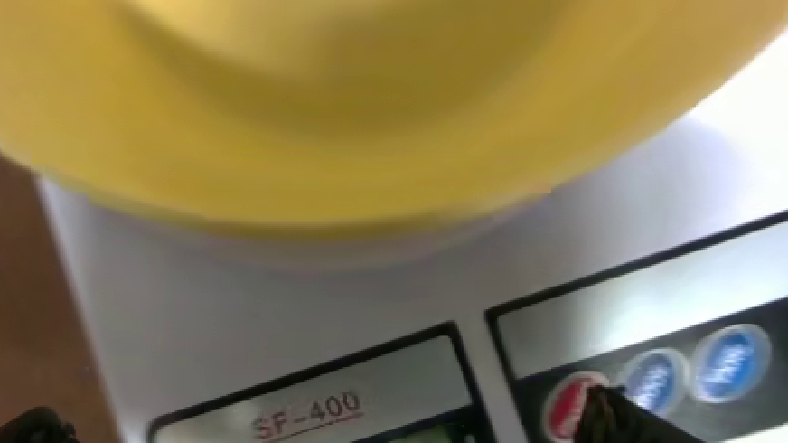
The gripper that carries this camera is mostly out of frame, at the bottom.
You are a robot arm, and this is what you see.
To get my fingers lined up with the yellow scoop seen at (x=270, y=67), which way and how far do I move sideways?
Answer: 0.9 cm left
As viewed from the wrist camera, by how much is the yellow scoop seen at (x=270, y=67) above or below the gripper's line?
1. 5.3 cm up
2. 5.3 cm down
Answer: 1
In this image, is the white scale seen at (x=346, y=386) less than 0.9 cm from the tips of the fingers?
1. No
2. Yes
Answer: 1
